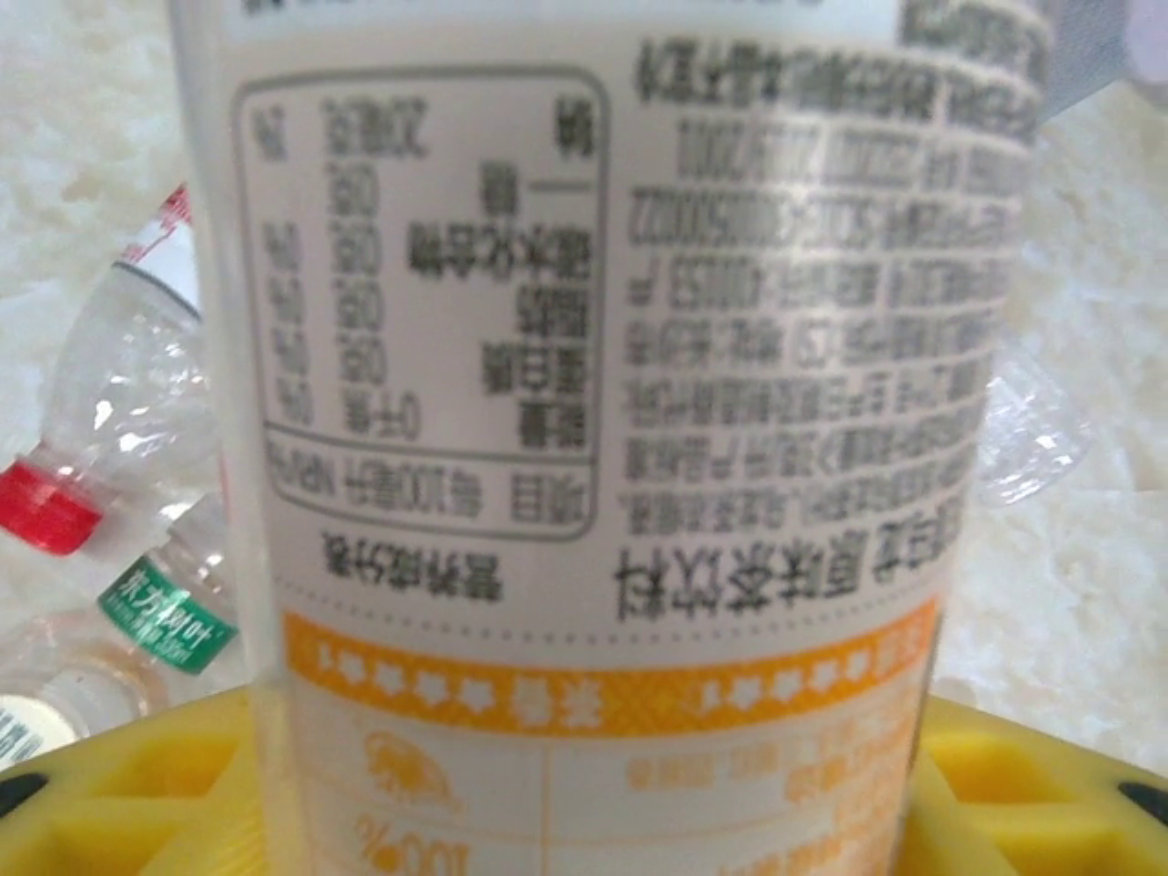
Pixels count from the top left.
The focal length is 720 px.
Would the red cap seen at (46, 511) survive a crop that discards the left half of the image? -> no
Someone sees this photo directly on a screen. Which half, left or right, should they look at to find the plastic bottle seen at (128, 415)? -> left
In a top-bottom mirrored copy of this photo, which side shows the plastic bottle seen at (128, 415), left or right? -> left
